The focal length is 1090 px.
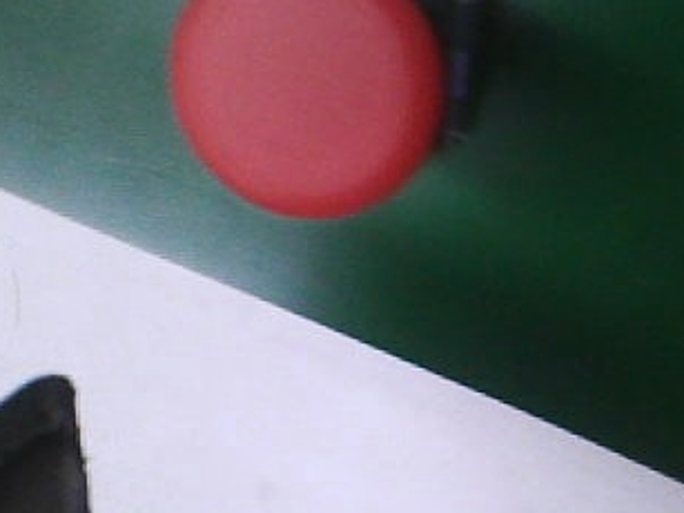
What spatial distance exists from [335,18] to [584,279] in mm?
116

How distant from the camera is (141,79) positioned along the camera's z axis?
23.1 centimetres

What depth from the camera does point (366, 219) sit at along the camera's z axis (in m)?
0.230

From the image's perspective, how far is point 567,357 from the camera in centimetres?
22.8

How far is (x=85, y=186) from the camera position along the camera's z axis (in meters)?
0.240

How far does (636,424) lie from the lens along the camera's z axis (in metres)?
0.229

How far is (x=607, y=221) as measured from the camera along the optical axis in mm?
220

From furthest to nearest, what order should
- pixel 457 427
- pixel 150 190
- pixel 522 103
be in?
pixel 457 427 → pixel 150 190 → pixel 522 103

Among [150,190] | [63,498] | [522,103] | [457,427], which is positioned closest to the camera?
[63,498]

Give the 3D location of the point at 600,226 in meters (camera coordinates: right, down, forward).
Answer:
(0.053, -0.006, 0.220)

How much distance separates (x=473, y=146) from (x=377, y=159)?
0.320 ft

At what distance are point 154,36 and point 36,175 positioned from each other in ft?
0.132

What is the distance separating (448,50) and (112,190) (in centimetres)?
9.1

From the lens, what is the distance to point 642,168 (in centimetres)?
21.6

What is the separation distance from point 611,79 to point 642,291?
4.4 cm

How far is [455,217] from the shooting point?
22.6cm

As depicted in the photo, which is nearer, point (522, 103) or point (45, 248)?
point (522, 103)

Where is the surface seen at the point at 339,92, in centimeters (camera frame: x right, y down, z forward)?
(0.0, -1.9, 12.6)

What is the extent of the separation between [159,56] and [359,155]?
113mm

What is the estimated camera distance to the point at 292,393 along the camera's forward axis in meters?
0.321

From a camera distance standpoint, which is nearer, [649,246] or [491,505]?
[649,246]

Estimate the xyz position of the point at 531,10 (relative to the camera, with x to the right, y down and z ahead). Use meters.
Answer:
(0.037, -0.049, 0.212)
